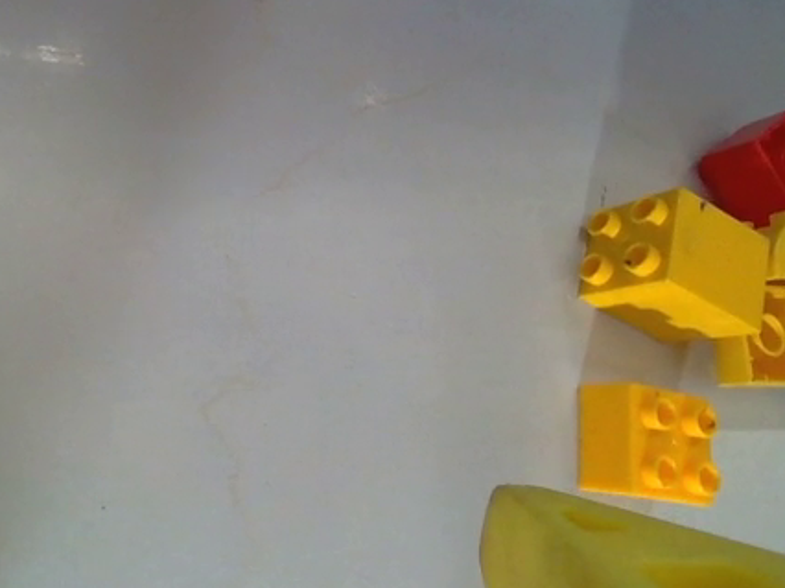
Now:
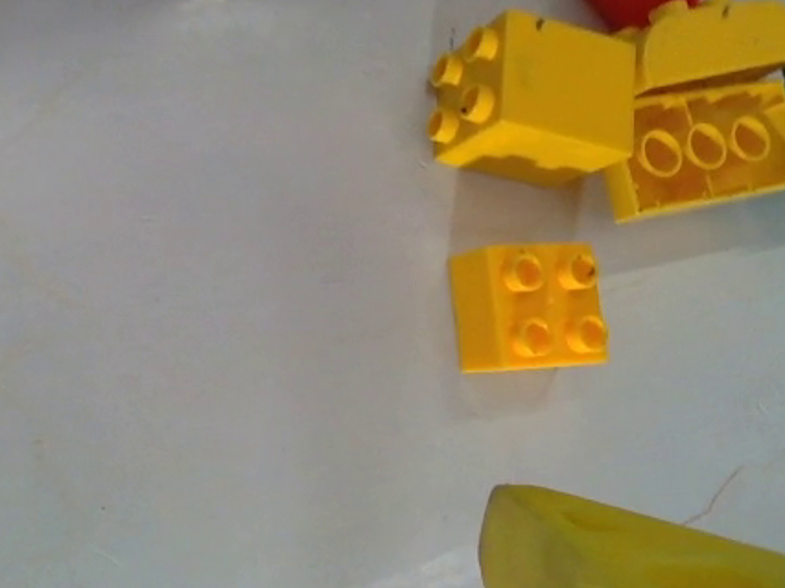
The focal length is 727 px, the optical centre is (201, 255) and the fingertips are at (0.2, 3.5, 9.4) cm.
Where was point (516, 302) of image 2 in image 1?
[648, 437]
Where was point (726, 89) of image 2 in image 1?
out of view
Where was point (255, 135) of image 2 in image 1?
[441, 242]
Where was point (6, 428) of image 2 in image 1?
[208, 459]
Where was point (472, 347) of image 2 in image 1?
[598, 468]
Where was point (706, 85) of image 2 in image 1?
out of view
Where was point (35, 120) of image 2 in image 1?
[271, 187]
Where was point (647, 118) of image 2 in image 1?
[766, 303]
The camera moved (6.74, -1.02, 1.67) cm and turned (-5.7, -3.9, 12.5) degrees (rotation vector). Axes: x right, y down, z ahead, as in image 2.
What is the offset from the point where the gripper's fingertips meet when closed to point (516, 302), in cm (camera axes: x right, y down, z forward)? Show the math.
Same point in image 1: (648, 437)
Lens distortion: small
Corrected for the turn = (648, 437) rotated by (5.7, 3.9, -12.5) degrees = (735, 260)
Disparity in x = 735 - 516 = 219 px
Pixels from centre = 735 - 201 = 534 px
Depth = (focal length × move right - pixels from centre × move ahead) / disparity = (727 × 6.74 - 534 × 1.67) / 219 = (4899.98 - 891.78) / 219 = 4008.2 / 219 = 18.3 cm
Right of the camera = (x - centre x) × depth / focal length = (516 - 201) × 18.3 / 727 = 7.9 cm
Down from the camera = (y - centre y) × depth / focal length = (302 - 255) × 18.3 / 727 = 1.2 cm
From the fingertips = (right, down, depth) - fingertips = (7.9, 1.2, 18.3) - (0.2, 3.5, 9.4) = (7.7, -2.3, 8.9) cm
Would the fingertips close on that exact spot? no
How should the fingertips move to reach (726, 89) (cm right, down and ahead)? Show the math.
Same point in image 1: out of view, so can't triangulate
Depth ≈ 20.1 cm
Right of the camera ≈ 14.7 cm
Down from the camera ≈ -4.6 cm
From the fingertips = (right, down, depth) - fingertips = (14.7, -4.6, 20.1) - (0.2, 3.5, 9.4) = (14.5, -8.1, 10.7) cm
Would the fingertips close on that exact spot? no
